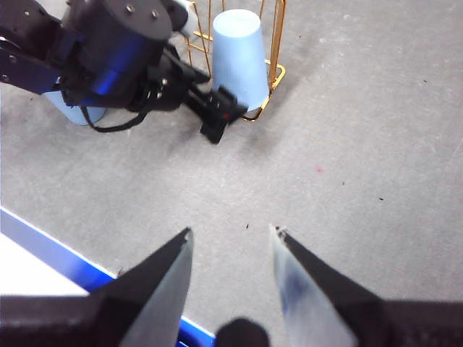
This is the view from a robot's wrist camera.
**Advance the TCP 20cm along its approach direction: would it remain short of the blue cup at (239,54)?**
yes

**Could you tell me the side and height adjustment to line the gripper up with the blue cup at (239,54)? (Unit: centimeters) A rough figure will do. Number only. Use signs: + is right and up.**
0, 6

